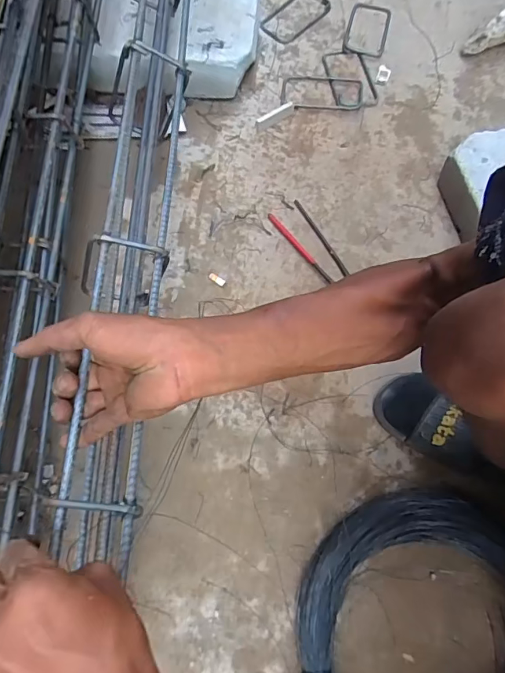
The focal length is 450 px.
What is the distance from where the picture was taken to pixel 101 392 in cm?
36.5

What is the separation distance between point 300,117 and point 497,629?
0.821 m

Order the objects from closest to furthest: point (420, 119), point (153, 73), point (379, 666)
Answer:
1. point (379, 666)
2. point (153, 73)
3. point (420, 119)

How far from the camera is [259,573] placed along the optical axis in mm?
562

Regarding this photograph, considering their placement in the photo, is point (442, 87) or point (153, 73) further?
point (442, 87)

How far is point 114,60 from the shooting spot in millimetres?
762

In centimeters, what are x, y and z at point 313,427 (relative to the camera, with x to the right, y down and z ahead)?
(8.5, 12.7, 62.7)

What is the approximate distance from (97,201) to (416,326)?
0.573 m

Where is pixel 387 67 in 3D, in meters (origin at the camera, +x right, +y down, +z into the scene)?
(0.250, -0.494, 0.850)

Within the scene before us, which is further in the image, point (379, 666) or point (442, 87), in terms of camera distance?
point (442, 87)

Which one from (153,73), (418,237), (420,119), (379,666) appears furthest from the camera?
(420,119)

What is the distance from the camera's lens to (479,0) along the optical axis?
0.907m

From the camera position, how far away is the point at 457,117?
80.7cm

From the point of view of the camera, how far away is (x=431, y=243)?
72.9cm

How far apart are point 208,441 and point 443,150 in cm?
63.0

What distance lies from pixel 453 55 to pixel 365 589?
0.918 m

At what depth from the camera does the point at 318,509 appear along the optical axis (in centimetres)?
58.7

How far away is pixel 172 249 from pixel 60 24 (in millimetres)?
423

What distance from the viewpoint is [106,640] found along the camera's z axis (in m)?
0.231

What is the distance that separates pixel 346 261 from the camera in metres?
0.720

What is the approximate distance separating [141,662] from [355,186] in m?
0.718

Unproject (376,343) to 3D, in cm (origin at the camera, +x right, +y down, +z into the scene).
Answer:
(10.5, 0.7, 37.8)

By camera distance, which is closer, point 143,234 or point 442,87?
point 143,234
